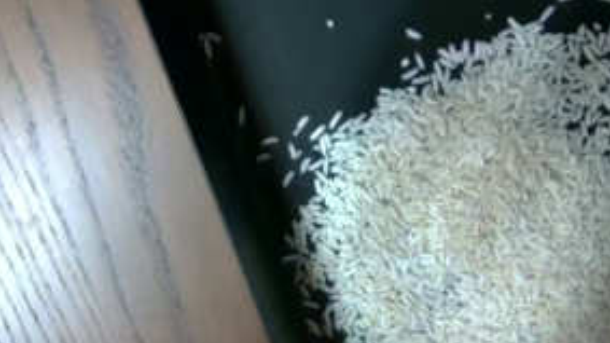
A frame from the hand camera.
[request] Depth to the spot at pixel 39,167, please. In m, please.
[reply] 0.249 metres
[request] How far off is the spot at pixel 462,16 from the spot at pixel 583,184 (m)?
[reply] 0.073 metres
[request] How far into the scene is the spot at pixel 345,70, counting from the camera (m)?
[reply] 0.244 metres
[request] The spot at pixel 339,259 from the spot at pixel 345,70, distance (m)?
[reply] 0.067 metres
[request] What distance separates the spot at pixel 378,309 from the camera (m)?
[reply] 0.259 metres
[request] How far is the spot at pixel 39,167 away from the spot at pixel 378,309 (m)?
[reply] 0.134 metres
